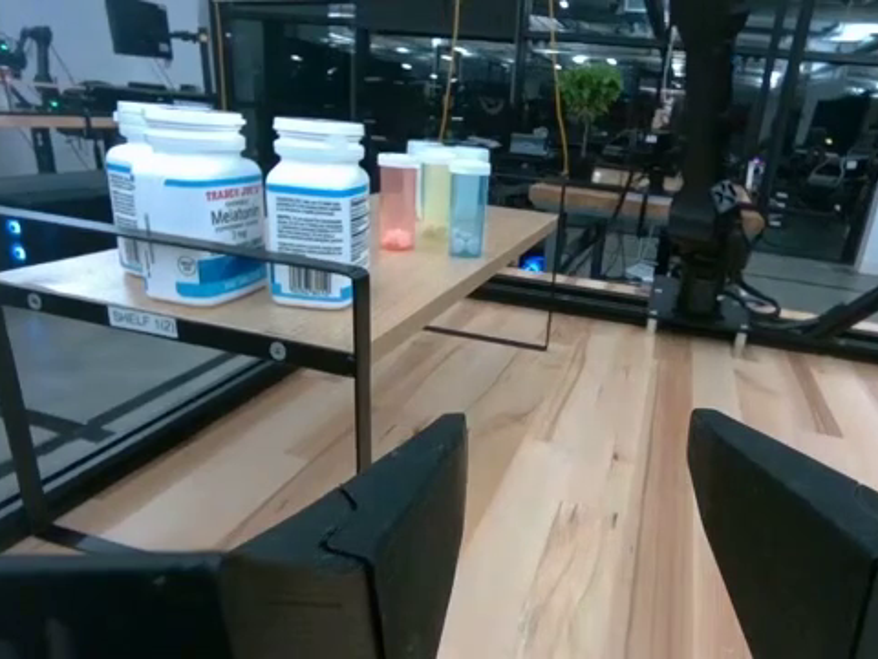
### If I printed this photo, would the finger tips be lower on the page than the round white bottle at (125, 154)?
Yes.

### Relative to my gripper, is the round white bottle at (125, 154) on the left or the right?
Left.

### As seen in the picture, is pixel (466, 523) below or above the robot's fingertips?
Below.

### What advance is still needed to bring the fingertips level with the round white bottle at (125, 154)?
About 18.0 cm.

